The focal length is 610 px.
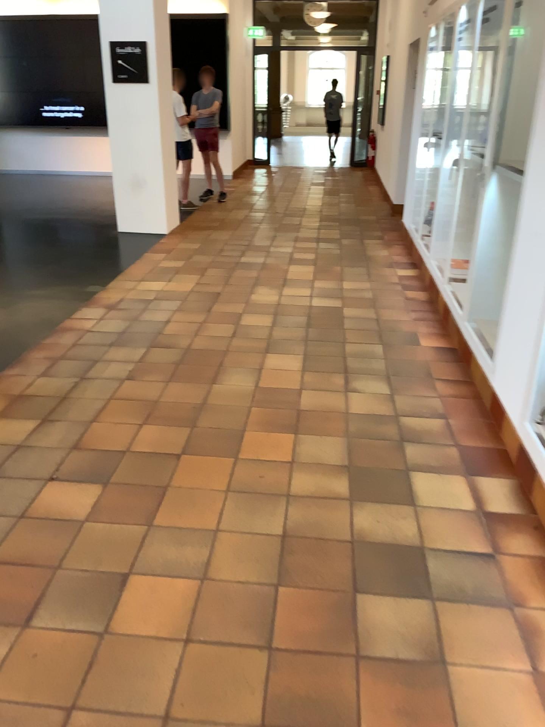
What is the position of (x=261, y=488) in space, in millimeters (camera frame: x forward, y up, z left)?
(2518, -553, 42)

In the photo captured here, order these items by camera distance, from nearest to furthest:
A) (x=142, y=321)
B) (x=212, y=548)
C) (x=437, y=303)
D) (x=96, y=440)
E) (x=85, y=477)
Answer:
(x=212, y=548) < (x=85, y=477) < (x=96, y=440) < (x=142, y=321) < (x=437, y=303)

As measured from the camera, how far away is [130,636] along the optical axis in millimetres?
1818

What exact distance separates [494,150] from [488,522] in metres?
2.39

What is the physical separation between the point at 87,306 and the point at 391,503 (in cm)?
305

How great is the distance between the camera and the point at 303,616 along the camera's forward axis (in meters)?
1.90

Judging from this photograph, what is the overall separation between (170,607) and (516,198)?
2410mm

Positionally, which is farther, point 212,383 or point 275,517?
point 212,383

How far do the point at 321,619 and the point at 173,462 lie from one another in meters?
1.04

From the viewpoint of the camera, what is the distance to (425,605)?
1.95m

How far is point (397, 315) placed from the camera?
4.49 metres

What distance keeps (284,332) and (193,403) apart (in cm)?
115

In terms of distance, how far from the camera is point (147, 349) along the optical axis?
3.84 m

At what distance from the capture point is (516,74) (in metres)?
3.44

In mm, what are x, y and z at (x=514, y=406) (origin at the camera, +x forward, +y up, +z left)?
(2854, -238, -1143)

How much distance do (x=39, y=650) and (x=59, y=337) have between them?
2573 mm

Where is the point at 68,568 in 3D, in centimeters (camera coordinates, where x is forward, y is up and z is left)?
(207, -73, 70)

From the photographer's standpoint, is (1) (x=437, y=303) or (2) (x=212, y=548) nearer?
(2) (x=212, y=548)

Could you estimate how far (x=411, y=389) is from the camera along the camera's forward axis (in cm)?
340

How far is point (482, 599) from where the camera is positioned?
1981 millimetres

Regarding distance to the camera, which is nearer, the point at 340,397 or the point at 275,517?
the point at 275,517

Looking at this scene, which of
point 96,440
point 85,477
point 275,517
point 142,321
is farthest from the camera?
point 142,321

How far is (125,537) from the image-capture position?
222 centimetres
